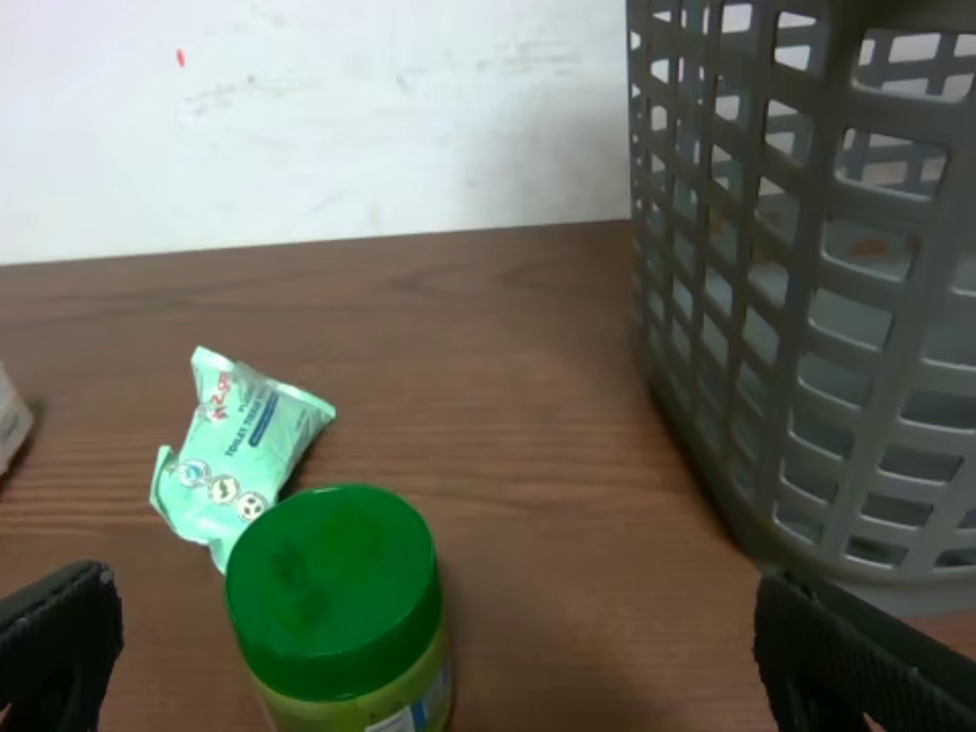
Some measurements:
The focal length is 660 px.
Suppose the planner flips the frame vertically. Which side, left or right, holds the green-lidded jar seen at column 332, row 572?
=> left
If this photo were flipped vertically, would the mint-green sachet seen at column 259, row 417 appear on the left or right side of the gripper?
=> left
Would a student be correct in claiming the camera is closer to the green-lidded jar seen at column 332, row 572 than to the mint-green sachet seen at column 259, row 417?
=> yes
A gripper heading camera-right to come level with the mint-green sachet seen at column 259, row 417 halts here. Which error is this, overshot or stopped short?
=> overshot
